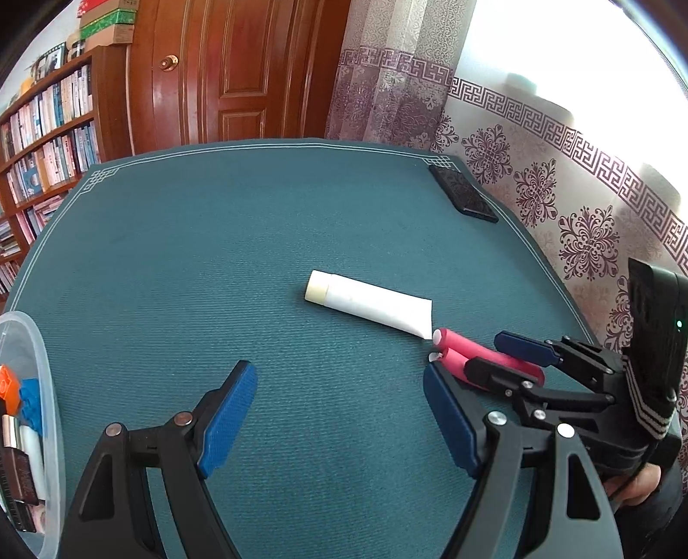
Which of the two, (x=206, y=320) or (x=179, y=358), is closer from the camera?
(x=179, y=358)

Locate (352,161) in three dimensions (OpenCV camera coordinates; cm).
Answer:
(1.3, -18.9, 39.7)

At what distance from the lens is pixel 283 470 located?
4.65 inches

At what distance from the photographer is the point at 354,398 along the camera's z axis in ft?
0.513

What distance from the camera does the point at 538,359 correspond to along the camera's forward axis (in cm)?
16.0

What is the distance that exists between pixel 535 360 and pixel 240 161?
426 millimetres

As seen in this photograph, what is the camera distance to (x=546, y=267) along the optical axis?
12.45 inches

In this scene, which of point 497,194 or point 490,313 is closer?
point 490,313

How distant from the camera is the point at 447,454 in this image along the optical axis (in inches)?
5.38

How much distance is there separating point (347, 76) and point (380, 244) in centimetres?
51.5

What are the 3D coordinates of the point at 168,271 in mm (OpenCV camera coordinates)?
(-152, -9, 195)

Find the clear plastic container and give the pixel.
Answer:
[46,387]

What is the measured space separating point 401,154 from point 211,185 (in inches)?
13.92

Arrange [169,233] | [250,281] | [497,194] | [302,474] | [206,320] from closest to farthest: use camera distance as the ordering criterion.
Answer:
1. [302,474]
2. [206,320]
3. [250,281]
4. [169,233]
5. [497,194]

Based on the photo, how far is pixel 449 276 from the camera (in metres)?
0.250

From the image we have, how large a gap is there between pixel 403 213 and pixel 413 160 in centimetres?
22.5

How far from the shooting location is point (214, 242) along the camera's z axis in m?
0.226

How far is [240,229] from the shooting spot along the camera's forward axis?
244mm
